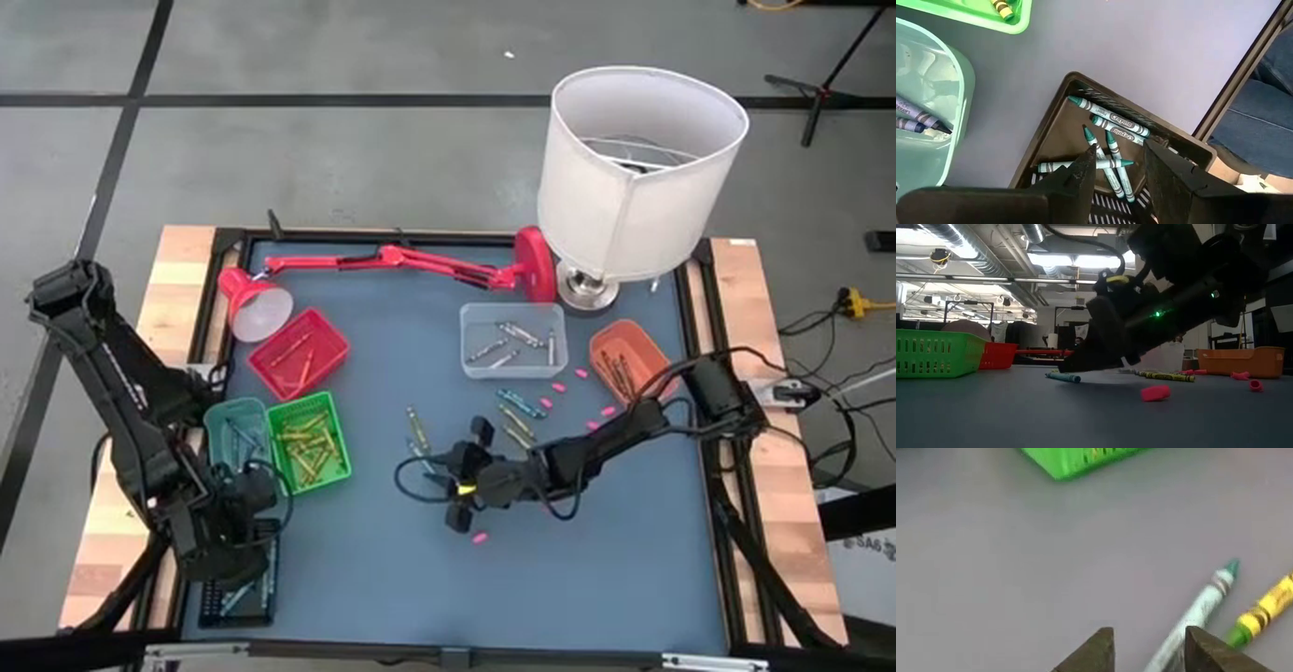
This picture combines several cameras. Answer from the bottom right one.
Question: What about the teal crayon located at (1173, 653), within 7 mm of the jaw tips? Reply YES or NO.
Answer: NO

